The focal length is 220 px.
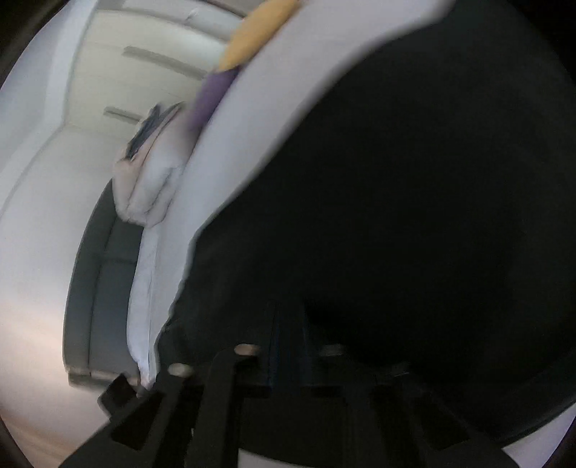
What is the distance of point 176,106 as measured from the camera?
1.02m

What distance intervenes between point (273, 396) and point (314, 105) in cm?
25.0

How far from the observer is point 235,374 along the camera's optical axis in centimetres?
6.9

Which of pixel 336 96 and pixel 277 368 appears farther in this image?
pixel 336 96

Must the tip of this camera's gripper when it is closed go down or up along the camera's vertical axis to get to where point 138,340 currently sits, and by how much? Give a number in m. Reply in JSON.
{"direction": "down", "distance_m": 0.454}

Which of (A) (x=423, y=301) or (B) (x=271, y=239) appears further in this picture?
(B) (x=271, y=239)

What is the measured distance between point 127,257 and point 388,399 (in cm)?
181.9

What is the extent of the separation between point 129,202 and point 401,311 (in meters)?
1.36

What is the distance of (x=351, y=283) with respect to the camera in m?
0.14

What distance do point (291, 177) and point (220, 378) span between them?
0.18m

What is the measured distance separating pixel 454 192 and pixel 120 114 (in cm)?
337.3

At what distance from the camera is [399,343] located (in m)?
0.10

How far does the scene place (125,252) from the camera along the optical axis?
137.1cm

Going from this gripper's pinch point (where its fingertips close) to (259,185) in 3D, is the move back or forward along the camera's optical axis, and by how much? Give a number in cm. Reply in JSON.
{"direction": "forward", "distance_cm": 10.9}

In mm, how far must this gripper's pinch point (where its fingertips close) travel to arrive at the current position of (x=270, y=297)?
47

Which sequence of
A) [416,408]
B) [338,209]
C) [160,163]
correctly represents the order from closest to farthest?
[416,408] < [338,209] < [160,163]

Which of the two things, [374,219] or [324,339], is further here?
[374,219]

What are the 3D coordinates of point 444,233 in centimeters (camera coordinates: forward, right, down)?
(10.3, 8.9, -0.8)

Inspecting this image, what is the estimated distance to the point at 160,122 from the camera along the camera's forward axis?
96.2 cm

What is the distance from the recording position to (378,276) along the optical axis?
127mm

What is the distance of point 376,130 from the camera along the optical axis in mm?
149

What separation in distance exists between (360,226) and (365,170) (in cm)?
4.4

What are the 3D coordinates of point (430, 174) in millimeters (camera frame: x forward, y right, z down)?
(115, 92, -46)

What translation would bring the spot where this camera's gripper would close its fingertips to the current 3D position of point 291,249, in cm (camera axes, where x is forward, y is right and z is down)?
(5.1, 0.2, -3.5)

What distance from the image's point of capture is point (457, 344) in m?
0.08

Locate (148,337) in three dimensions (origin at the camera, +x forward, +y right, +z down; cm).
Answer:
(86.1, -68.7, 44.4)

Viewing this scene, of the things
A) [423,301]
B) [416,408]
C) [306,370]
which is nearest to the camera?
[416,408]
